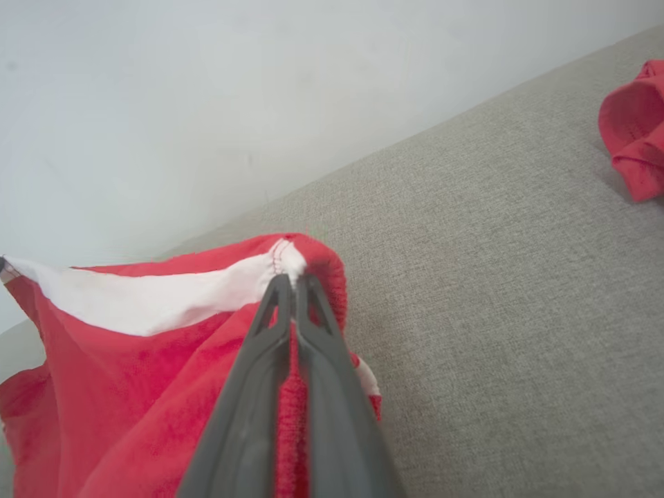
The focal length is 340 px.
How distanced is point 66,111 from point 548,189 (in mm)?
536

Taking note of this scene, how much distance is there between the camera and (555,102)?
0.261m

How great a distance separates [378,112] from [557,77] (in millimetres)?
204

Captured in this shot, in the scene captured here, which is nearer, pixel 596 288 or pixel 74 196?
pixel 596 288

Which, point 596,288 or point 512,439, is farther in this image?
point 596,288

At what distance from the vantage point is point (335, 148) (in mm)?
480

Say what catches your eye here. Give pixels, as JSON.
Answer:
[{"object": "garment", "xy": [140, 360]}]

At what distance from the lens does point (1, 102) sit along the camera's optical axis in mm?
408

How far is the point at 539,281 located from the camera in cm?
15.9

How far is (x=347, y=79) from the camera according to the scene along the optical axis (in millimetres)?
429

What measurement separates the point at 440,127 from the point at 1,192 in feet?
2.070

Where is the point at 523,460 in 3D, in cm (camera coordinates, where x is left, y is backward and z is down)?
(-6.7, -11.5, 7.4)

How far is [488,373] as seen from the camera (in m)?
0.139

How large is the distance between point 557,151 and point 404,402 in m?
0.178

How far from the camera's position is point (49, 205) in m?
0.504

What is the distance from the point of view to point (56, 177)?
477 millimetres

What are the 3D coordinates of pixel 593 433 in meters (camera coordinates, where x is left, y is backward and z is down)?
(-0.089, -0.113, 0.062)
